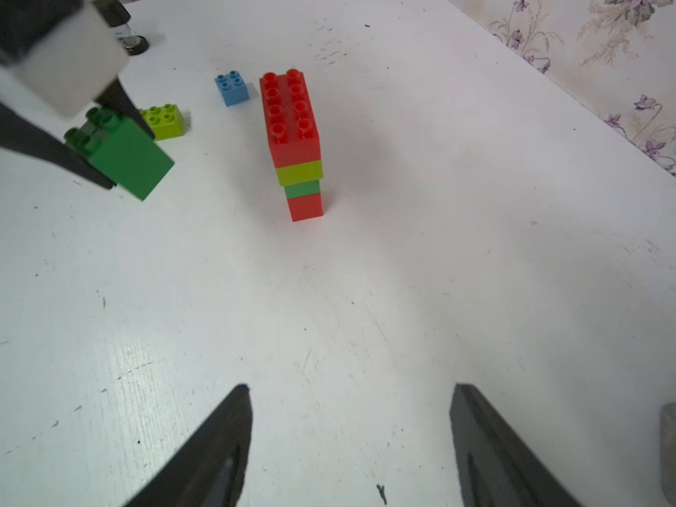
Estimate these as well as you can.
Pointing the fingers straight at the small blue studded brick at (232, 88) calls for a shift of 5.9 in left and 2.0 in up.
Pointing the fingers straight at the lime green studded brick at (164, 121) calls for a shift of 8.5 in left and 0.8 in up.
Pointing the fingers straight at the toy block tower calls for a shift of 1.4 in left and 1.4 in up.
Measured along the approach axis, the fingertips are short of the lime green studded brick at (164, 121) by 12.3 in.
